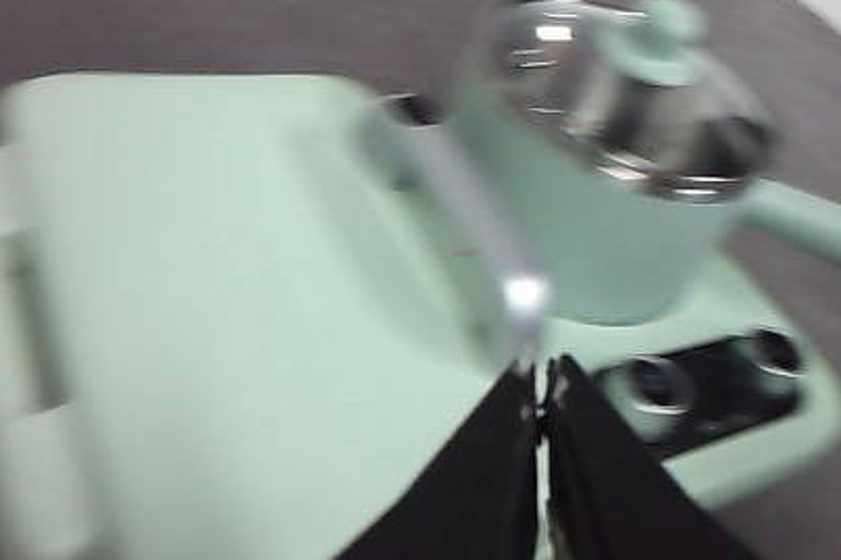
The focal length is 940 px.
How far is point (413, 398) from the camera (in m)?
0.332
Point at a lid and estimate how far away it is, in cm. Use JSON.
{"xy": [625, 88], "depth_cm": 44.1}
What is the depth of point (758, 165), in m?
0.443
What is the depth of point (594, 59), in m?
0.453
